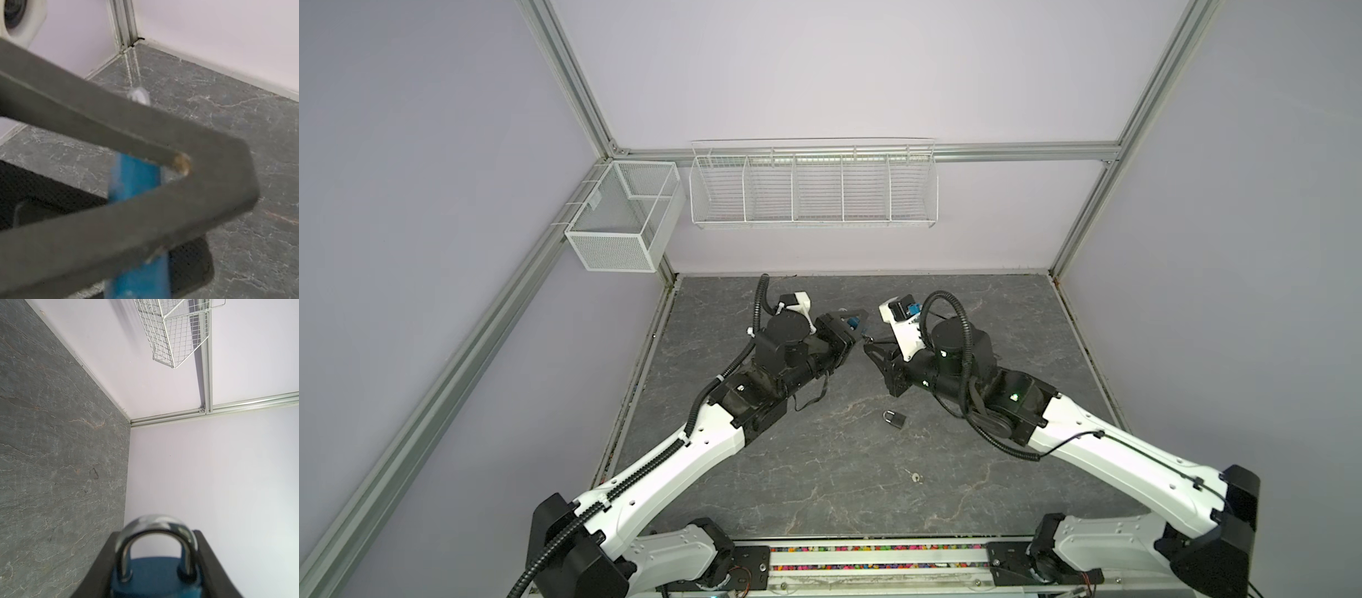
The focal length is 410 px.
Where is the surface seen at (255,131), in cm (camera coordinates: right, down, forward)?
(15.0, -2.2, 60.2)

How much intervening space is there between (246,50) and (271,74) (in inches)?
2.16

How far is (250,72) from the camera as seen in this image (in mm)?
712

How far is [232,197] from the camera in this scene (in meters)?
0.085

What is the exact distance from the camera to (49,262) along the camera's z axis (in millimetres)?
67

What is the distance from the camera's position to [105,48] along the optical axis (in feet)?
2.718

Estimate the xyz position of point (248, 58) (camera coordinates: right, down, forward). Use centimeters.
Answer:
(16.0, -13.6, 70.1)

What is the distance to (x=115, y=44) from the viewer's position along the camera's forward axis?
84.2cm

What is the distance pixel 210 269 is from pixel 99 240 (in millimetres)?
60

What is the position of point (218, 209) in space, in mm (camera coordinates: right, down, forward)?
(14, 12, 83)

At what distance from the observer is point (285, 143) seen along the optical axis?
22.71 inches

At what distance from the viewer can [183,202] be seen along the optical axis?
8.2 cm

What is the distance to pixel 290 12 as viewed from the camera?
612mm

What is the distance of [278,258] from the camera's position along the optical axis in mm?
456
